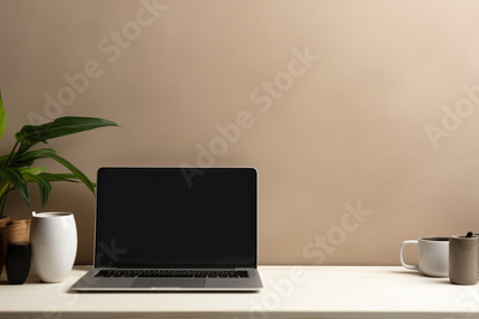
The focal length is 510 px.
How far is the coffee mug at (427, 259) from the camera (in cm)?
136.5
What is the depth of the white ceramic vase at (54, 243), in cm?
127.8
